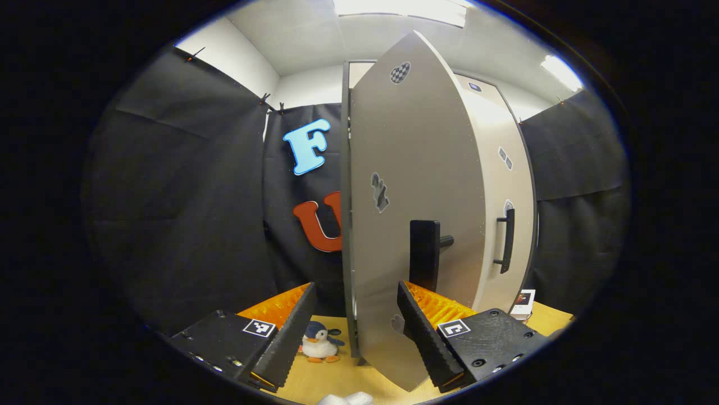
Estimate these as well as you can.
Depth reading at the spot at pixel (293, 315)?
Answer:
0.084 m
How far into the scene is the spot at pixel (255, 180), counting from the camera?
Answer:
0.774 m
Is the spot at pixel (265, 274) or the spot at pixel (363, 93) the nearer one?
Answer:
the spot at pixel (363, 93)
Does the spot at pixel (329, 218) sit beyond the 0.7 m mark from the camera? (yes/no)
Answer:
yes
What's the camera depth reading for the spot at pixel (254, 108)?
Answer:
0.679 m
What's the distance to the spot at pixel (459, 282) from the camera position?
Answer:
0.142 m
